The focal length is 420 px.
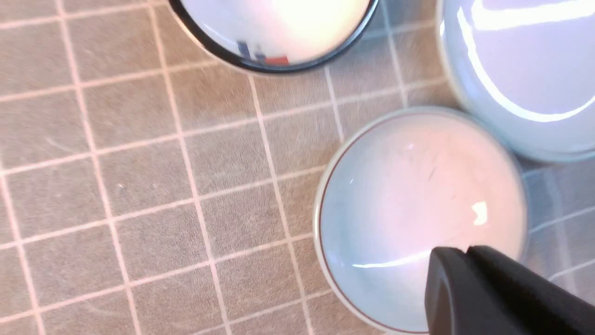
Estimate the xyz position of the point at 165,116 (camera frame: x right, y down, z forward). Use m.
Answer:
(-0.077, -0.032, 0.243)

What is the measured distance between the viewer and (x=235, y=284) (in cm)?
25.2

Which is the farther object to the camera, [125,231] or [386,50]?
[386,50]

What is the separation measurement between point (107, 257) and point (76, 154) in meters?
0.059

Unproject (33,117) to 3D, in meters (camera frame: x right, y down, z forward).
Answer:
(-0.143, -0.030, 0.227)

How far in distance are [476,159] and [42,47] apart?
0.271 metres

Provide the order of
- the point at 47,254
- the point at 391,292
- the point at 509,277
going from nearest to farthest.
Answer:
1. the point at 509,277
2. the point at 47,254
3. the point at 391,292

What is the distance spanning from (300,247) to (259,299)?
0.040 metres

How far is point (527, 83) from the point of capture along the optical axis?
0.942 feet

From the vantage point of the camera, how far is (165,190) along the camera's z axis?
0.797ft

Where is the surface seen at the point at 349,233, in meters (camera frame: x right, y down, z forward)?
(0.032, 0.039, 0.267)

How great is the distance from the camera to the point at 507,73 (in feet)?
0.932

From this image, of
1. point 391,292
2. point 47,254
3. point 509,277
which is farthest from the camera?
point 391,292

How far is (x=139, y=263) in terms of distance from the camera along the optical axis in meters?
0.240

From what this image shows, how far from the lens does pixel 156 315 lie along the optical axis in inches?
9.56

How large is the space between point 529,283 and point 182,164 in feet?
0.637

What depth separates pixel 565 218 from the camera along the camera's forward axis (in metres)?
0.306

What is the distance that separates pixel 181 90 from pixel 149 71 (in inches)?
0.80

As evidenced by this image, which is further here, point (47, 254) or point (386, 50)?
point (386, 50)

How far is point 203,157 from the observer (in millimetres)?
248

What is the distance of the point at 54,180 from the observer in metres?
0.230

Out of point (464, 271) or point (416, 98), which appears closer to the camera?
point (464, 271)

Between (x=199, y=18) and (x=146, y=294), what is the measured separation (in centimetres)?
15.3
